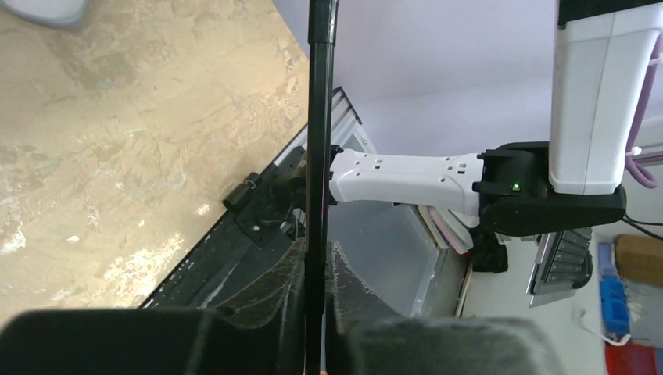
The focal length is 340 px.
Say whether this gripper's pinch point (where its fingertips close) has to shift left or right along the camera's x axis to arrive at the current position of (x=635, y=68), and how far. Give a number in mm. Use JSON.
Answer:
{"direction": "right", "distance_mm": 208}

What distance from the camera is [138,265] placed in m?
0.414

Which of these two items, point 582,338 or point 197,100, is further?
point 582,338

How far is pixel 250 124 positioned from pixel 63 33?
260mm

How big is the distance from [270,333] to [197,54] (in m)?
0.547

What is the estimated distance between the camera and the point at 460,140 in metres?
0.721

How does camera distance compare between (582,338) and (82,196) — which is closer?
(82,196)

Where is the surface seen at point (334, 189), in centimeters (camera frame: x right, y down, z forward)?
(-0.3, -0.1, 46.4)

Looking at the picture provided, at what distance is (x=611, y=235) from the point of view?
2.470 metres

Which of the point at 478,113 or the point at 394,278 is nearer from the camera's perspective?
the point at 478,113

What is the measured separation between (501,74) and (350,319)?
2.132 feet

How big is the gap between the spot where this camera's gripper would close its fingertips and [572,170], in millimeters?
267

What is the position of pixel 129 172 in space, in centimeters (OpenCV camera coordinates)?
(-26.2, -2.3, 42.2)

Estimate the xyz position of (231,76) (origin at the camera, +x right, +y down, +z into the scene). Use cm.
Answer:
(-17.4, -18.8, 55.6)

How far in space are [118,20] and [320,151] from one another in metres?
0.485

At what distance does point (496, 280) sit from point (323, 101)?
3.011m

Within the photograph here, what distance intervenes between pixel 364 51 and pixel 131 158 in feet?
1.534

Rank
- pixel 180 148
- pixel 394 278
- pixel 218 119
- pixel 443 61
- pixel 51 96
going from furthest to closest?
pixel 394 278 → pixel 443 61 → pixel 218 119 → pixel 180 148 → pixel 51 96

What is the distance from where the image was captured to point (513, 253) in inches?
110.02

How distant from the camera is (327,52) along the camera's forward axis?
10.2 centimetres

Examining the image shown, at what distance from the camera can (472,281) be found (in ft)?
9.257

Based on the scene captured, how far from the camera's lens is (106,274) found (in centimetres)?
38.8

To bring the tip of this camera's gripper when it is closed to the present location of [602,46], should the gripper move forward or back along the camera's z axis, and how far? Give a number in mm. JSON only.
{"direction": "forward", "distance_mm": 70}

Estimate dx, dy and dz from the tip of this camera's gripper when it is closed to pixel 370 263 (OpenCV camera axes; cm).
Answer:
(8.1, 13.6, 58.8)

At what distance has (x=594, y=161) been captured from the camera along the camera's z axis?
0.282 metres

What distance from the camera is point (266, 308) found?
0.246 ft

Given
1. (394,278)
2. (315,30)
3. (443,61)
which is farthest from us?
(394,278)
